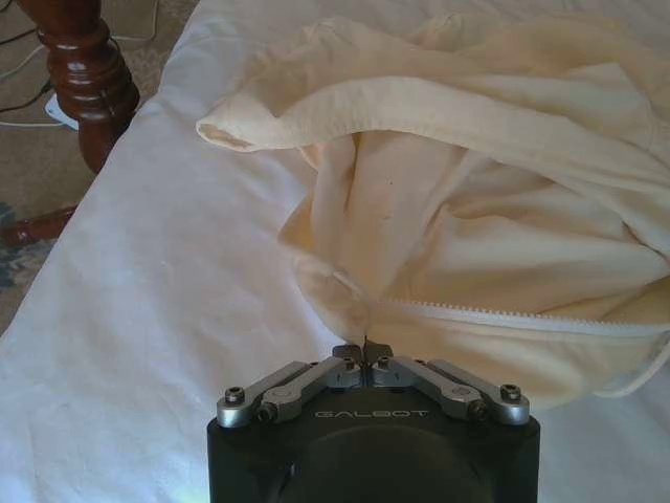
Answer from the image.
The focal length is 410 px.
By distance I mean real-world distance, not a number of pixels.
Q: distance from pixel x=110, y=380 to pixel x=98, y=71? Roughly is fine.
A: 46 cm.
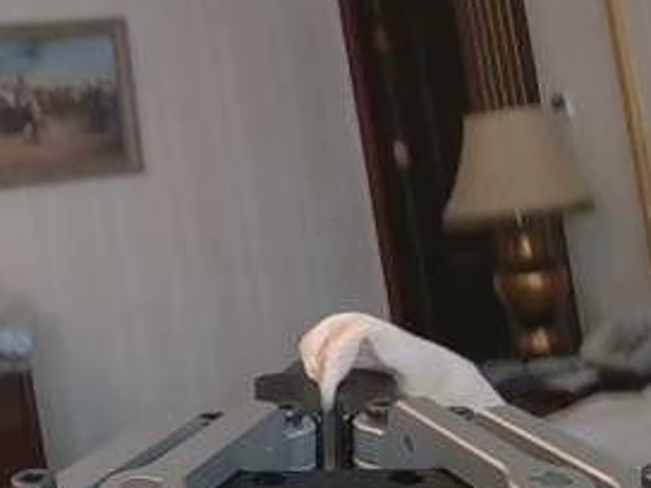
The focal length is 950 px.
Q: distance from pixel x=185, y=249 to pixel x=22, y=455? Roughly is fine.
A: 105 cm.
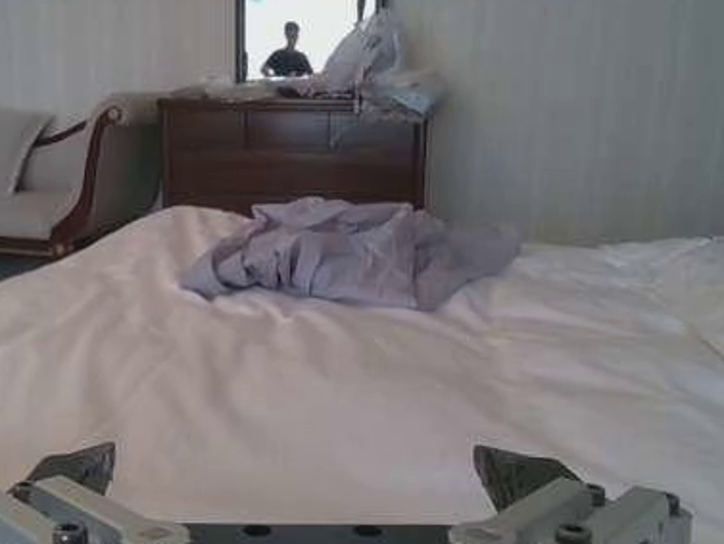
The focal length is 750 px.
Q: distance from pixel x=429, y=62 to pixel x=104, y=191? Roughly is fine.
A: 155 cm.
